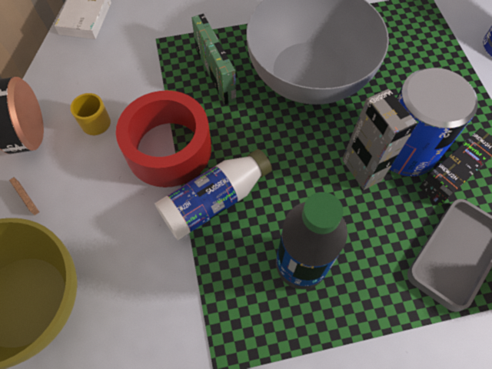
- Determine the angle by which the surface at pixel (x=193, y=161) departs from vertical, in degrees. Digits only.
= 0
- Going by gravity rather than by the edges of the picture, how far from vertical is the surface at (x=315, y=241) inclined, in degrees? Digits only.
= 26
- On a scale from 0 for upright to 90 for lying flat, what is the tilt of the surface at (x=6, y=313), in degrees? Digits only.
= 90
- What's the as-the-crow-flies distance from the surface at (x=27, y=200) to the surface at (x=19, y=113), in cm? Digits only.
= 9.6
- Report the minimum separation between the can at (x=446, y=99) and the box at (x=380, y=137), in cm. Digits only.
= 1.2
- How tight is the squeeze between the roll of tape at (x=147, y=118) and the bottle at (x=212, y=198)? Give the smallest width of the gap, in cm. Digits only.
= 1.5
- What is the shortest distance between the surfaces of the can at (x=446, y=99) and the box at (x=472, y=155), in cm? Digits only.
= 0.5
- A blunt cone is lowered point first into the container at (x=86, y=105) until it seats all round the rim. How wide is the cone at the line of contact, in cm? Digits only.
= 3.3
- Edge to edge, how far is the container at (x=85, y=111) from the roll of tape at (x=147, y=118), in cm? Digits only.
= 3.3
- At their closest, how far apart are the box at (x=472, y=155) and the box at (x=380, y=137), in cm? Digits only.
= 4.3
